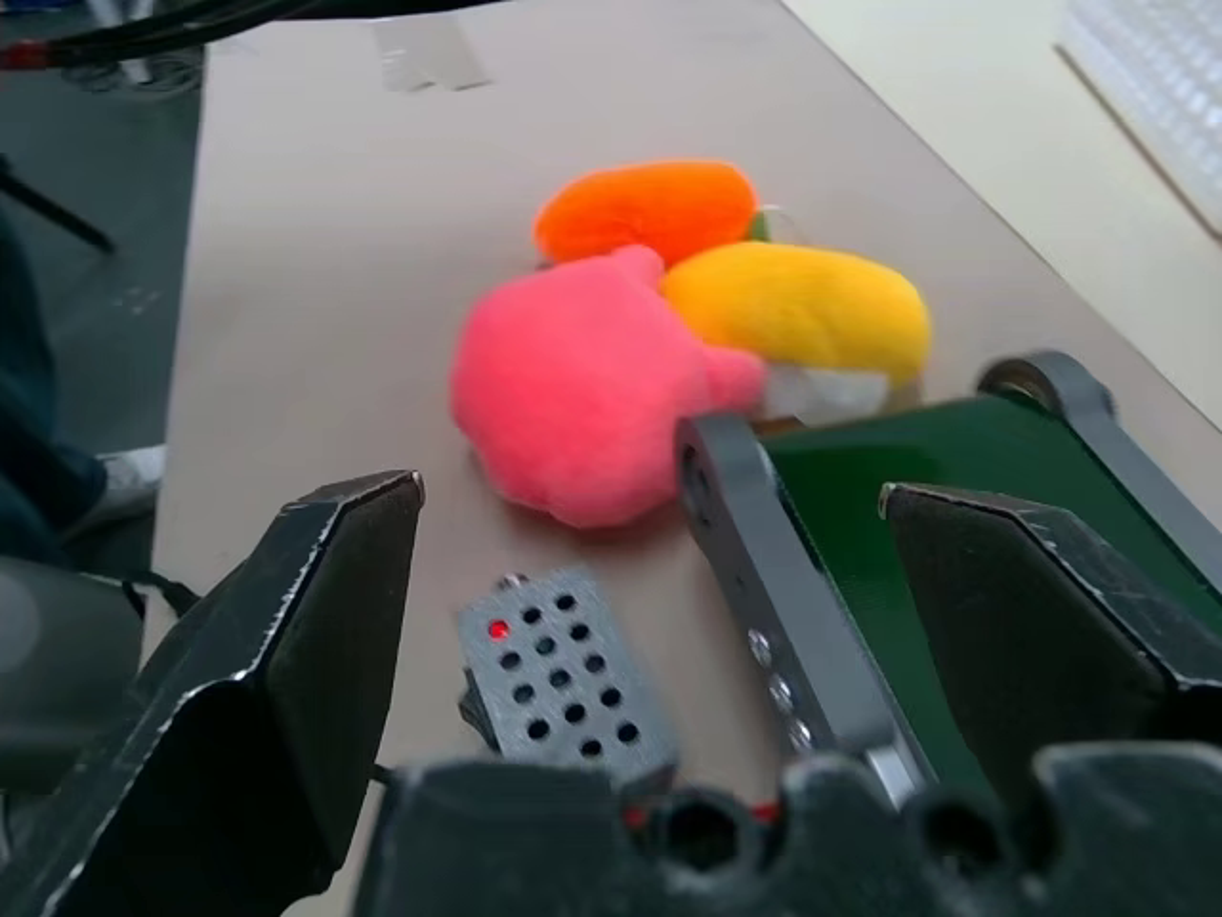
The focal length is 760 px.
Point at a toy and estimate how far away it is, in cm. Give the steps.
Position in the image: (579, 371)
Opposite edges: (492, 480), (668, 308)
Size in pixels = sqrt((668 - 492)^2 + (480 - 308)^2) = 246 px
Actual size: about 8.2 cm
Depth = focal length * actual size / size in pixels = 760 * 8.2 / 246 = 25.3 cm
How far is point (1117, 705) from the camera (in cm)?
6.1
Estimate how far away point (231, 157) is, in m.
0.410
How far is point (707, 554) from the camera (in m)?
0.209
